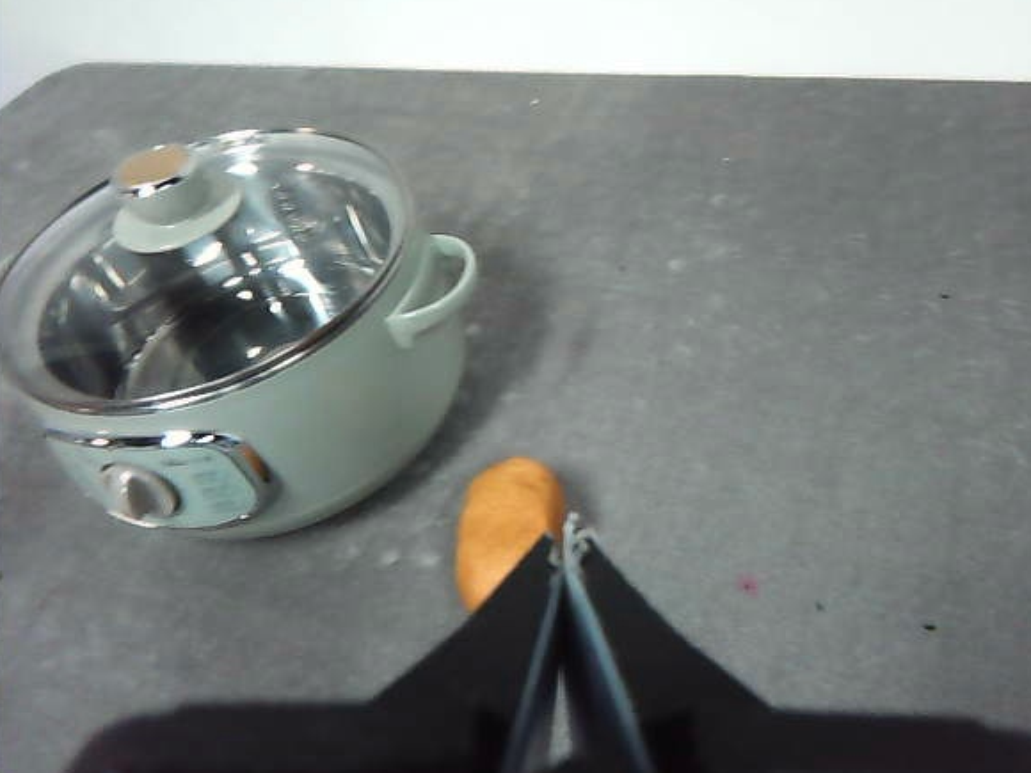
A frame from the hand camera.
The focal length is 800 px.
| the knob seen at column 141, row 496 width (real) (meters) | 0.034 |
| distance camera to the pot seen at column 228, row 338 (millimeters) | 544 |
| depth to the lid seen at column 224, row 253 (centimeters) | 52.2 |
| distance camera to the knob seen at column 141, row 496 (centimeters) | 40.3 |
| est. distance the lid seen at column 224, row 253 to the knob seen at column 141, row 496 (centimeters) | 18.7 |
